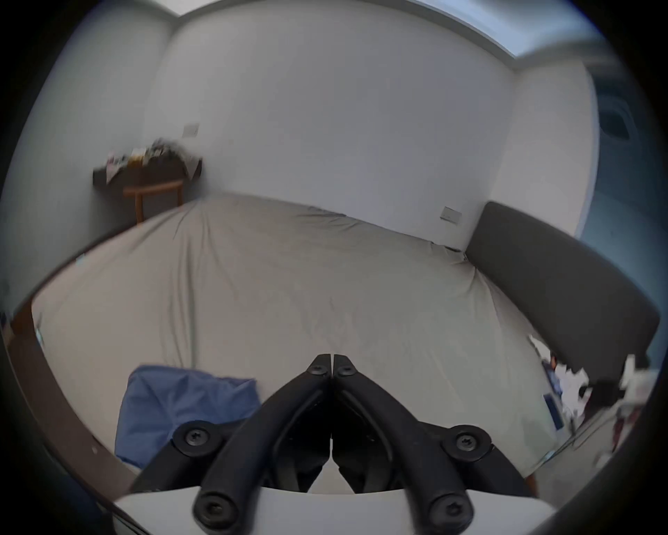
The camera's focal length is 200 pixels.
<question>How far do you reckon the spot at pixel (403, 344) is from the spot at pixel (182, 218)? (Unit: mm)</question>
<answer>1199 mm</answer>
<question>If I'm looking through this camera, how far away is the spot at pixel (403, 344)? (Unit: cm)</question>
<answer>45.0 cm</answer>
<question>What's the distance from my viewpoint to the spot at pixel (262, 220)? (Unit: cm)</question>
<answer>104.1 cm</answer>
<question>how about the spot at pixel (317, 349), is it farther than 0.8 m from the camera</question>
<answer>no</answer>
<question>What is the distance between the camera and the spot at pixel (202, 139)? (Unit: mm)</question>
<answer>1114 mm</answer>
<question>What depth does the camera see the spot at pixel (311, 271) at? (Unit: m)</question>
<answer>0.672 m</answer>
